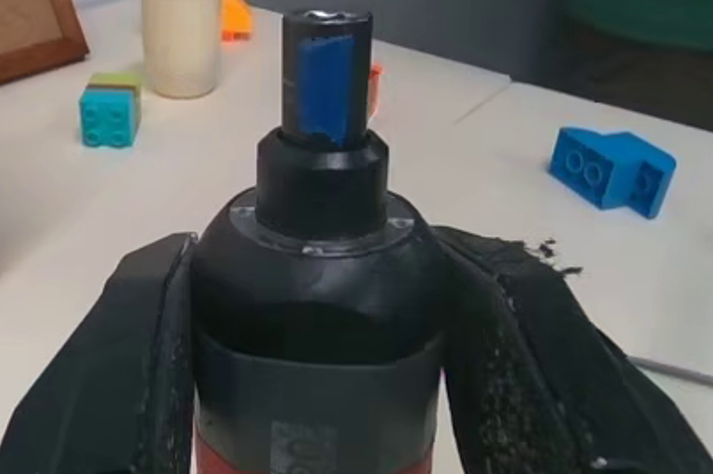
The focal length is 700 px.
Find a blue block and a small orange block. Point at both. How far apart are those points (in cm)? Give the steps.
Blue block: at (614, 170), depth ≈ 38.6 cm
Small orange block: at (237, 20), depth ≈ 64.1 cm
Offset in the image plane ≈ 26.0 cm
Depth offset = 64.1 - 38.6 = 25.5 cm
Distance = √(offset in the image plane² + depth offset²) = √(26.0² + 25.5²) = 36.4 cm
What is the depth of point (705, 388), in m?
0.273
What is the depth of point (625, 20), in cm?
58.5
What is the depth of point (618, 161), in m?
0.385
